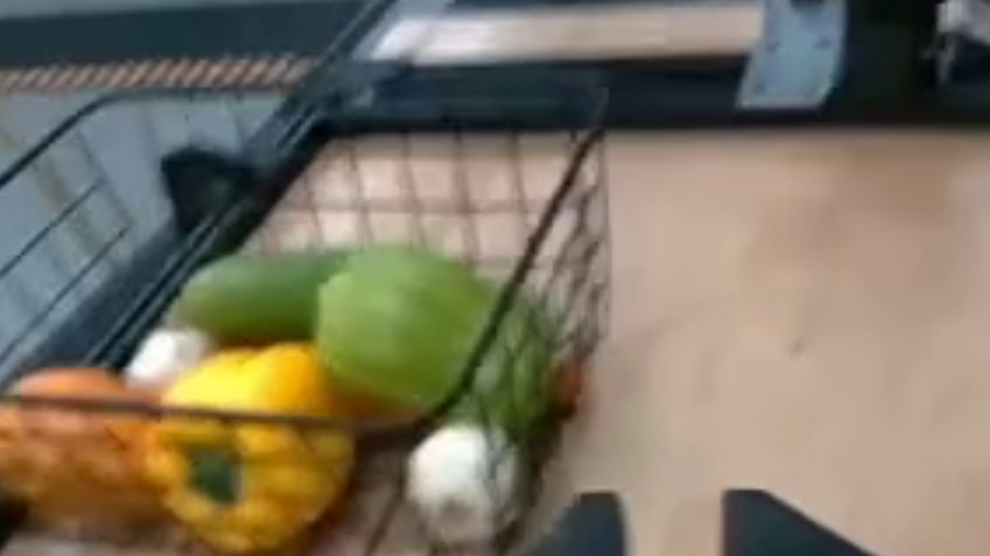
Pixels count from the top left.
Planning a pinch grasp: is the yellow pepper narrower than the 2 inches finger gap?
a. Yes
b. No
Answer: b
